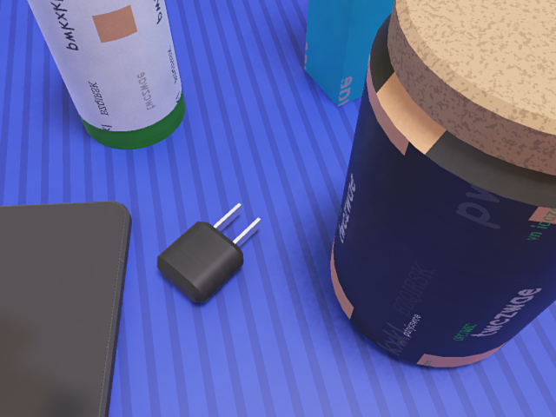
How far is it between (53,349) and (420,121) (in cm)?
17.3

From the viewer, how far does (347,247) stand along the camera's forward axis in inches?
7.46

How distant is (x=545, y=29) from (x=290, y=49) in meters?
0.226

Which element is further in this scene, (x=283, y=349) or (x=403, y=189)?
(x=283, y=349)

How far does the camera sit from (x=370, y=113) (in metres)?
0.138

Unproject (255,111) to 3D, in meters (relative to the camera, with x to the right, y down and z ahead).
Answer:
(-0.013, -0.056, 0.295)

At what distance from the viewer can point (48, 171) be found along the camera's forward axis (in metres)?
0.270

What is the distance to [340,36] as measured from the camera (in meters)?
0.261

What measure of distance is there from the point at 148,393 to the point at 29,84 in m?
0.205

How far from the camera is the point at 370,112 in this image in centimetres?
13.8

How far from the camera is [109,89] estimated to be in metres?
0.241

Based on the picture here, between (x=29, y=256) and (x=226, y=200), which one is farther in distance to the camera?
(x=226, y=200)

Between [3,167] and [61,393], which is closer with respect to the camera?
[61,393]

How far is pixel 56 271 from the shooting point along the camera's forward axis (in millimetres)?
228

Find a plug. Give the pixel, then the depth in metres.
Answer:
(204, 257), 0.224 metres

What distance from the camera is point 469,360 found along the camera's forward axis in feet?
0.664

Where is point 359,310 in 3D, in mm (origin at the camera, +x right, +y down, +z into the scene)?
(33, 41, 204)

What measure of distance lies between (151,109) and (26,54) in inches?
4.79
